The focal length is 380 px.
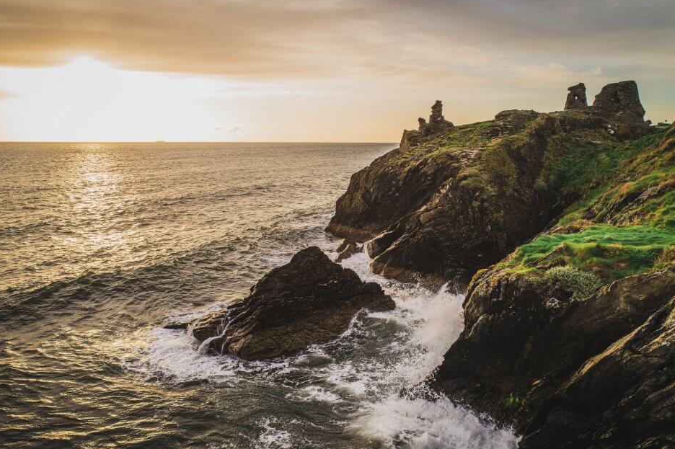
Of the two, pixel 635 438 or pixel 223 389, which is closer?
pixel 635 438

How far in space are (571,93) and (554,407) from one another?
55709 millimetres

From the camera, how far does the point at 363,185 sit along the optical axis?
47480mm

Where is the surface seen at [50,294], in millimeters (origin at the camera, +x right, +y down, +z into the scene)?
(-23163, 5667, 30845)

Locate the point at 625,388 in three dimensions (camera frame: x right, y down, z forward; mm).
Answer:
(8693, 4943, 11275)

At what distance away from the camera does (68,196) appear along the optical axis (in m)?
77.0

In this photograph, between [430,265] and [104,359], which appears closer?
[104,359]

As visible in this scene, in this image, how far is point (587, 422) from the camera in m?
11.8

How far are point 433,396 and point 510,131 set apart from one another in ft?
117

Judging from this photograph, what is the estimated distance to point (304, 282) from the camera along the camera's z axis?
25550 millimetres

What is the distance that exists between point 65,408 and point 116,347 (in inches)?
228

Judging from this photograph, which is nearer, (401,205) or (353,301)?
(353,301)

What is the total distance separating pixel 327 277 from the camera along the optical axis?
26319 millimetres

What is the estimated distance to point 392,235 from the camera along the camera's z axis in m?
35.7

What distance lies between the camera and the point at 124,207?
221 feet

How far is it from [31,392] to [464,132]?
47584 millimetres

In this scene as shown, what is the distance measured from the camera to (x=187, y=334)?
25340 millimetres

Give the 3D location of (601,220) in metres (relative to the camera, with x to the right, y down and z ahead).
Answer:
(16.69, -0.22, 23.83)

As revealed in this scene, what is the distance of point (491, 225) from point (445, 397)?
17.0 m

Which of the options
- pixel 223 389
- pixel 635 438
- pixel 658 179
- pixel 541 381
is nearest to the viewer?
pixel 635 438

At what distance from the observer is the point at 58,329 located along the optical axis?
85.8 ft

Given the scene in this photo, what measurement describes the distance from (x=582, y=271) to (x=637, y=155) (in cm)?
2513

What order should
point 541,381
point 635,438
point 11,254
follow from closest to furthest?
point 635,438 < point 541,381 < point 11,254
